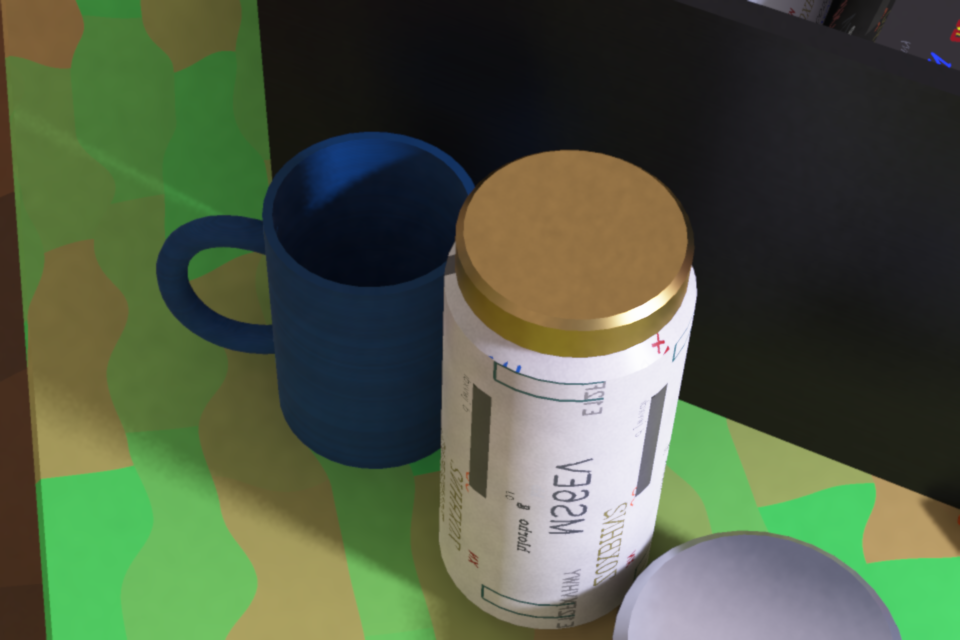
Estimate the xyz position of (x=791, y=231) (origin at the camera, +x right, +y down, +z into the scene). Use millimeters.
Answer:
(91, -26, 559)

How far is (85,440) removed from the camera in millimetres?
625

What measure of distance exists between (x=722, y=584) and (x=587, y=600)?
0.136ft

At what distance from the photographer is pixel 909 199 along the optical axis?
0.529 meters

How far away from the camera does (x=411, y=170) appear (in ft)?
1.962

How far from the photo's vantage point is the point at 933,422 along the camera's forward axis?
593mm

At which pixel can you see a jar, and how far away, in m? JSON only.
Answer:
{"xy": [560, 383], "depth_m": 0.482}

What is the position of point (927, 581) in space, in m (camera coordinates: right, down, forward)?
(0.141, 0.082, 0.601)

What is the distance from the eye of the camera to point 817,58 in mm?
507

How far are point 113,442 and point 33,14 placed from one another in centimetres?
21.1

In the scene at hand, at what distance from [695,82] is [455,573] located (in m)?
0.167

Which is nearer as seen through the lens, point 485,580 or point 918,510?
point 485,580

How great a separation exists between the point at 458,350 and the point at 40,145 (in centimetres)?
27.1

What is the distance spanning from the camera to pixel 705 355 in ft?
2.031

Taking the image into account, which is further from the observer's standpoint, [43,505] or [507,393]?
[43,505]

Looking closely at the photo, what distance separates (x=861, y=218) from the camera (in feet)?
1.780

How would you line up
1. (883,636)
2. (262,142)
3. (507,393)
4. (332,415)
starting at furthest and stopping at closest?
(262,142) → (332,415) → (883,636) → (507,393)

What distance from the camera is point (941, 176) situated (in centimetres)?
51.8
